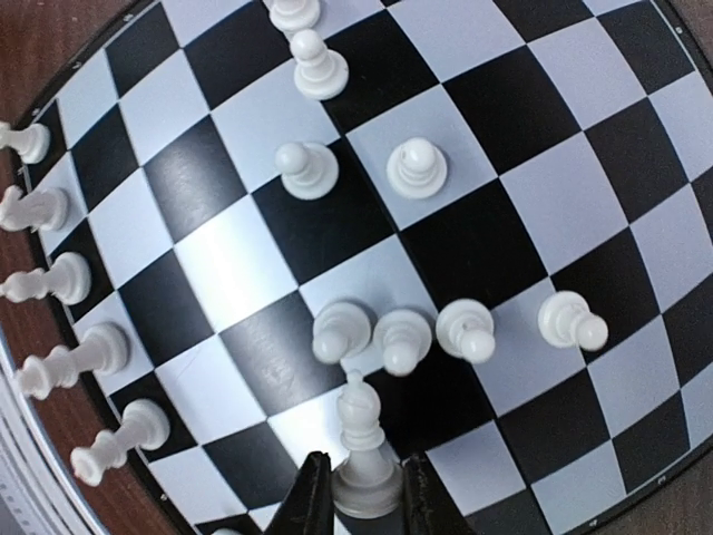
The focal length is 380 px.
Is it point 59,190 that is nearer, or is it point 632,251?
point 632,251

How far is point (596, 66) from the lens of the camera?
0.302 feet

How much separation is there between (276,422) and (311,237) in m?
0.059

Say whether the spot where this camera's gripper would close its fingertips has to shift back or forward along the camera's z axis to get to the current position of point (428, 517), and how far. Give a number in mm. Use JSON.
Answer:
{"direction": "back", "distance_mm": 31}

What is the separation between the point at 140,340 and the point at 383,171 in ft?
0.327

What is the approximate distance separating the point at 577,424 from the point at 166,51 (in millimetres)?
189

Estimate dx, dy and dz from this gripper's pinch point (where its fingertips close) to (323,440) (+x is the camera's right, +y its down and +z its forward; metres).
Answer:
(-0.014, 0.001, 0.018)

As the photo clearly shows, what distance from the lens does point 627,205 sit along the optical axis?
0.094 meters

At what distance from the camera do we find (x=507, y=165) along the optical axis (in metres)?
0.098

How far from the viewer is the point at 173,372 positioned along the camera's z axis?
11.5cm

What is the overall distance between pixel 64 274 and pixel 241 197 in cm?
7.5

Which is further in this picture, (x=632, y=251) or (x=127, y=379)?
(x=127, y=379)

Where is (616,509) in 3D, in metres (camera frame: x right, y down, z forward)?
(0.097, 0.093, 0.100)

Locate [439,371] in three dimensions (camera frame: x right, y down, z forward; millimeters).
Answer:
(22, 31, 104)

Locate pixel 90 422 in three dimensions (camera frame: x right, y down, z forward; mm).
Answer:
(-135, 79, 143)

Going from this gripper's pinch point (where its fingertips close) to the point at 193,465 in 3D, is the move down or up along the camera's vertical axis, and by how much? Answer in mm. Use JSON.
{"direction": "down", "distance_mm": 20}

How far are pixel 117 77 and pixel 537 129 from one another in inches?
5.87

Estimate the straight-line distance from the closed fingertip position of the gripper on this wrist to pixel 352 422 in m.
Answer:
0.025

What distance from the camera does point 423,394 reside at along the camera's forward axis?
10.5cm

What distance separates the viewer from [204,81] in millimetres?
108

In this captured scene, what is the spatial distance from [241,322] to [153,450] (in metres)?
0.071

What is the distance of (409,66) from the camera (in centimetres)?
10.0

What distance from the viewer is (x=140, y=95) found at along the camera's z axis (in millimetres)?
111

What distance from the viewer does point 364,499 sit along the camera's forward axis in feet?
0.251
